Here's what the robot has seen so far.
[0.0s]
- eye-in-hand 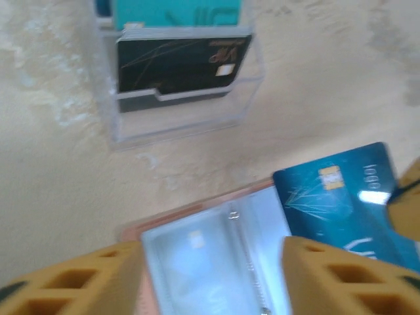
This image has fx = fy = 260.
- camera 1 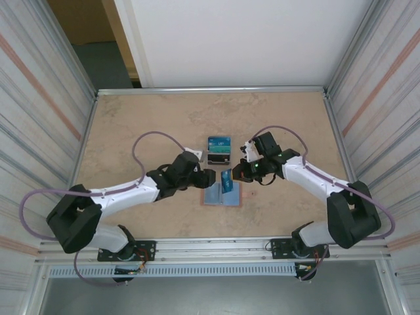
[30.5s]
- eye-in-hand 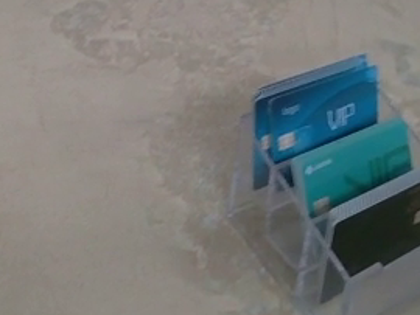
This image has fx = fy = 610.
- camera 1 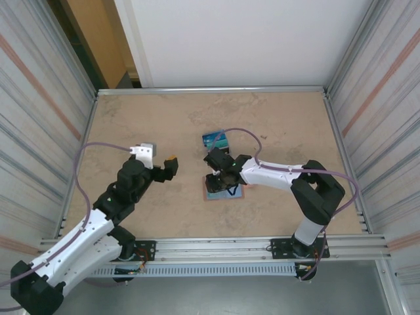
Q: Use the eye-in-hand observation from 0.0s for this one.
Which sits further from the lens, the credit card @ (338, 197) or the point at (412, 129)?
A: The point at (412, 129)
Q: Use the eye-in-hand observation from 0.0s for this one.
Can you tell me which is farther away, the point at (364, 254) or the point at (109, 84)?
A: The point at (109, 84)
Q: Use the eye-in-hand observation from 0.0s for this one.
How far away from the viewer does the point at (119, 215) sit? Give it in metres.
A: Approx. 0.164m
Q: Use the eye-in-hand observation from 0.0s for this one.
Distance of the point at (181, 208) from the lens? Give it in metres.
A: Approx. 0.181m
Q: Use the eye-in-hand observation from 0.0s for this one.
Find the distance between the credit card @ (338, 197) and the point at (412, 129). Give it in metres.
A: Approx. 0.283m
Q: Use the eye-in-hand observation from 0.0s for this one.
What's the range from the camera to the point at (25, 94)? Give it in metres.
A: Approx. 0.157m
